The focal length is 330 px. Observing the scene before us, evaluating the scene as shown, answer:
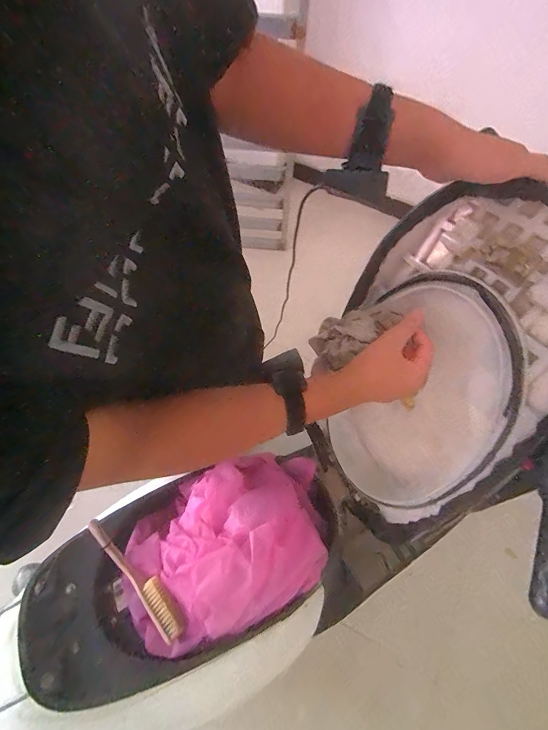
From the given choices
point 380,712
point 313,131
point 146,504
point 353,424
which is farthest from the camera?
point 380,712

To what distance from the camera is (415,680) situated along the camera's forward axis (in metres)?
1.050

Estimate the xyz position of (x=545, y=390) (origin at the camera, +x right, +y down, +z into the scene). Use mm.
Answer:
(302, 29, 371)

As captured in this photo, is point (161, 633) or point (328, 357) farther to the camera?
point (161, 633)

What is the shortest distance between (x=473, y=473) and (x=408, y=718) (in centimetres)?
116.3

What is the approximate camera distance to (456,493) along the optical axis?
1.568 ft

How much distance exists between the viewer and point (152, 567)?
0.544 metres

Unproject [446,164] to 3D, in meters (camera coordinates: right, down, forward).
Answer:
(0.184, -0.215, 0.356)

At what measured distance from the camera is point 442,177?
368mm

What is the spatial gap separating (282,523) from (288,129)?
0.573 metres

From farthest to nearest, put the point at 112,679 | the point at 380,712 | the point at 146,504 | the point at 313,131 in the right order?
the point at 380,712
the point at 146,504
the point at 112,679
the point at 313,131

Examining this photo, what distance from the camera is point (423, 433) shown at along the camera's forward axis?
0.532 m

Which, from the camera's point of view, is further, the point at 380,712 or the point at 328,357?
the point at 380,712

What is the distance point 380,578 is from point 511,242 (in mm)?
820

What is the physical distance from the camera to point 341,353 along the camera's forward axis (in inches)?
16.53

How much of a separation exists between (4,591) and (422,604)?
120.9 centimetres

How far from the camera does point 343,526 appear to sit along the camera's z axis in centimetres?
67.0

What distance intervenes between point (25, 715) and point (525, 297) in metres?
0.992

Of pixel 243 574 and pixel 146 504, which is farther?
pixel 146 504

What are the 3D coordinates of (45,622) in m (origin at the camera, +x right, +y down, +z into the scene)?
(-0.338, 0.380, 0.491)

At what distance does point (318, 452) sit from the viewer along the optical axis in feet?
2.394

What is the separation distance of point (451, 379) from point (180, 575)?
0.504 meters

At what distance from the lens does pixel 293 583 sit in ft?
1.770
